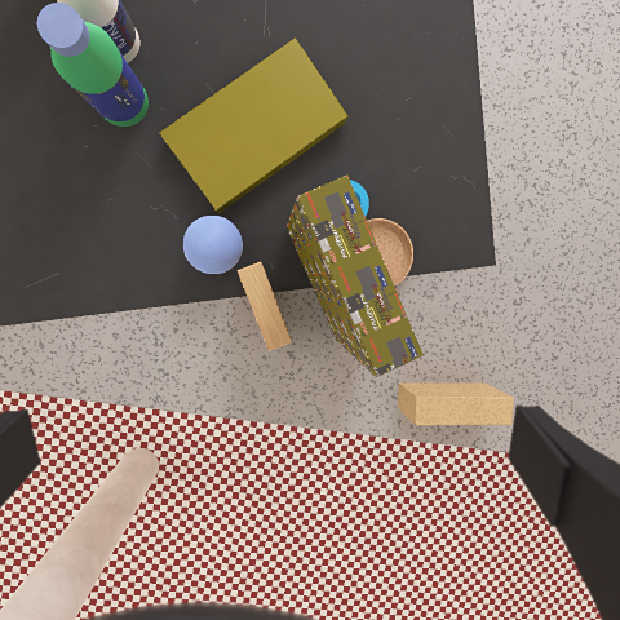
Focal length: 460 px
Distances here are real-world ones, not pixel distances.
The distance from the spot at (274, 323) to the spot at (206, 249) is 9 centimetres.
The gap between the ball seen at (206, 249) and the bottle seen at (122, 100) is 12 centimetres.
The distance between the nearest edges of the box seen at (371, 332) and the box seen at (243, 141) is 5 centimetres.
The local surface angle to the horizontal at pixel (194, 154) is 0 degrees.
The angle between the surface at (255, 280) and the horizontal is 0 degrees.
